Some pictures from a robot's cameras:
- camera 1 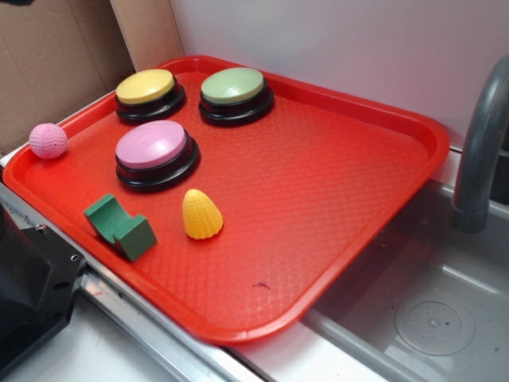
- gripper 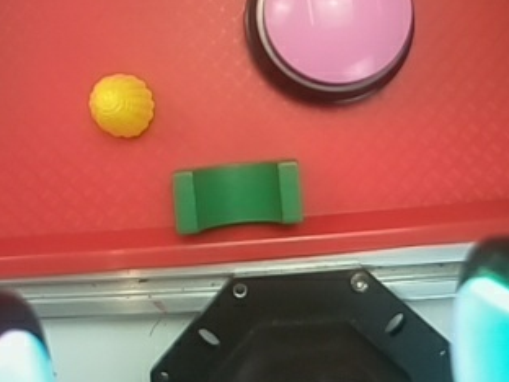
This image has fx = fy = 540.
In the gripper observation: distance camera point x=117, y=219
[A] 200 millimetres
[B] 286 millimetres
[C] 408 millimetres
B
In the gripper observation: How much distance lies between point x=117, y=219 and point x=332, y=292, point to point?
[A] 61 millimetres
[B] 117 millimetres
B
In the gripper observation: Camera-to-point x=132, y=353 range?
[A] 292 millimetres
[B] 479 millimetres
A
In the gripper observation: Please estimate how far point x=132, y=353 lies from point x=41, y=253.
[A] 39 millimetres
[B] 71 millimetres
B
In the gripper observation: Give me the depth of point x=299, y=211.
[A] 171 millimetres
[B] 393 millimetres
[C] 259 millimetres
C
